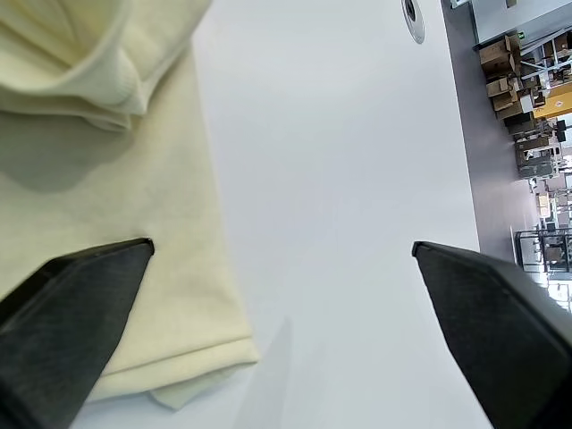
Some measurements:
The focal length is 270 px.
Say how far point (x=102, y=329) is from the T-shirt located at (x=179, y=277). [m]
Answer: 0.028
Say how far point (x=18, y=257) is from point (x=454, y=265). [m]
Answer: 0.119
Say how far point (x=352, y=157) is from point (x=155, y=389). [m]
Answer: 0.170
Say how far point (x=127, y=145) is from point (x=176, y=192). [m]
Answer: 0.021
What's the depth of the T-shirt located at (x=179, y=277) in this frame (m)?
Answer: 0.096
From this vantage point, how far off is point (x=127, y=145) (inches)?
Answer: 3.5
